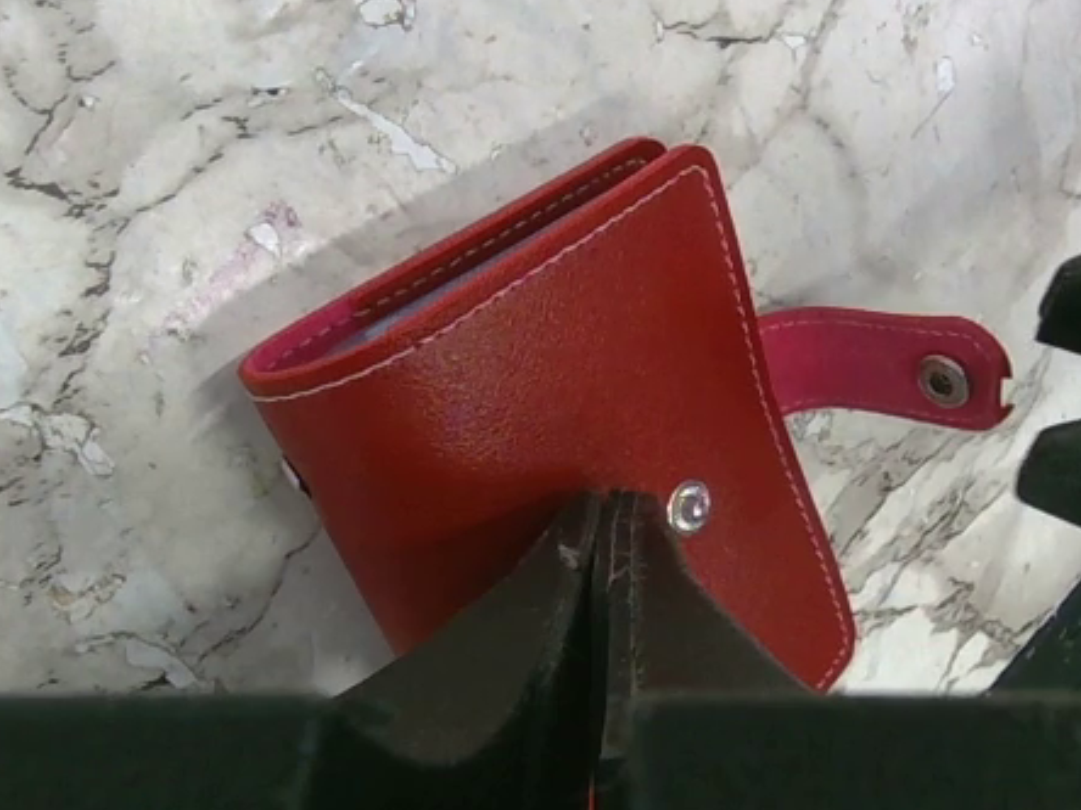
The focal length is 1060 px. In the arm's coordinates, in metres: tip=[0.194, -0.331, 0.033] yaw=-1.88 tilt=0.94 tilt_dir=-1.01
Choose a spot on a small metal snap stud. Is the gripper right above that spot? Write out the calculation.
Small metal snap stud: pixel (695, 509)
Spot straight below the gripper: (511, 478)
Error right in the image ≈ 0.020 m
Error up in the image ≈ -0.005 m
Image right, in the arm's axes = (cos(yaw), sin(yaw)) = (cos(-1.88), sin(-1.88)) = (-0.304, -0.953)
Image up, in the arm's axes = (-sin(yaw), cos(yaw)) = (0.953, -0.304)
Move = error right · image right + error up · image up = 0.020 · (-0.304, -0.953) + (-0.005) · (0.953, -0.304) = (-0.011, -0.018) m
Goal = tip + move = (0.194, -0.331) + (-0.011, -0.018) = (0.183, -0.349) m
Distance to move = √((-0.011)² + (-0.018)²) = 0.021 m
Lined up (within 0.02 m)? 0.021 ≥ 0.02, so no
